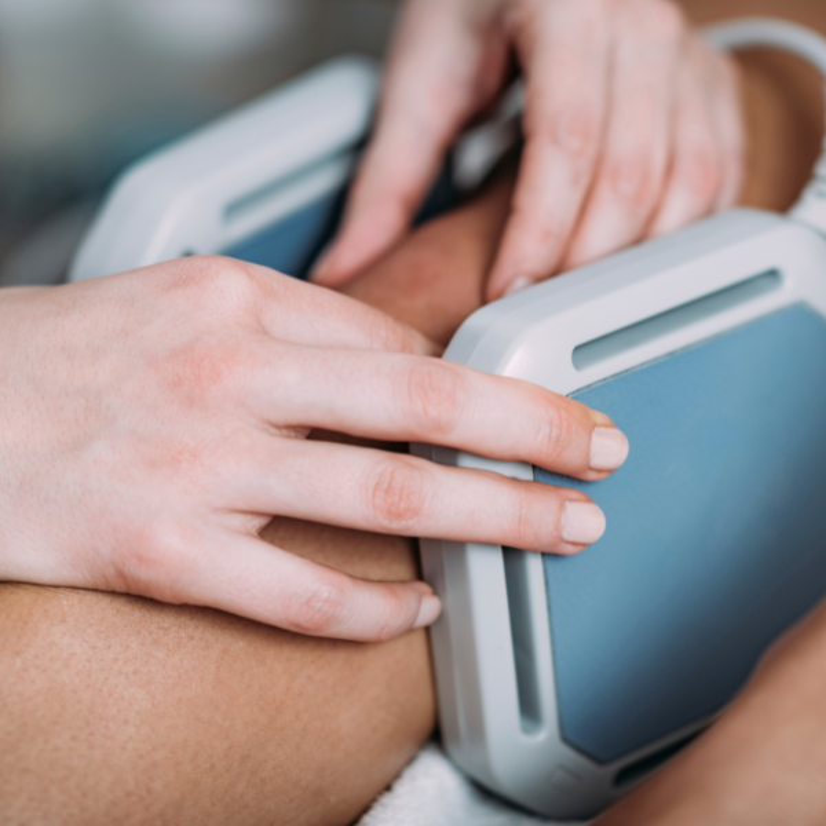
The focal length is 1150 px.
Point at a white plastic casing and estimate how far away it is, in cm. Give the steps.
Pixel: (234, 172)
Endpoints: (69, 274), (377, 81)
Size in pixels = √((377 − 69)² + (274 − 81)²) = 363 px
True size ≈ 11.0 cm
Depth = focal length × true size ÷ size in pixels = 1150 × 11.0 ÷ 363 = 34.8 cm
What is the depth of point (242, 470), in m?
0.237
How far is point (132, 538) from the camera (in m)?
0.237
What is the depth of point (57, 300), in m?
0.264
